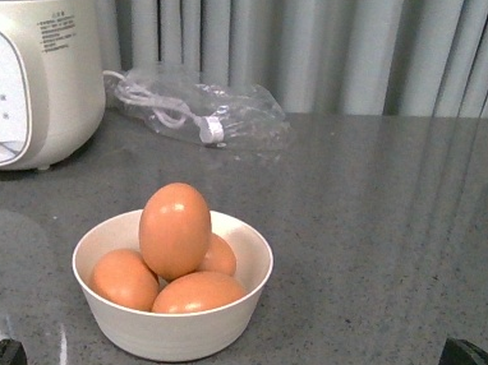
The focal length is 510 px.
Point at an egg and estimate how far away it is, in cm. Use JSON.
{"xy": [175, 217], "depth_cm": 28.4}
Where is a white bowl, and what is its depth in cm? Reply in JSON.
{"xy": [152, 336], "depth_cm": 27.1}
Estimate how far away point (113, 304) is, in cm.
26.6
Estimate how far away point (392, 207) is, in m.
0.466
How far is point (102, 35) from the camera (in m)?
0.680
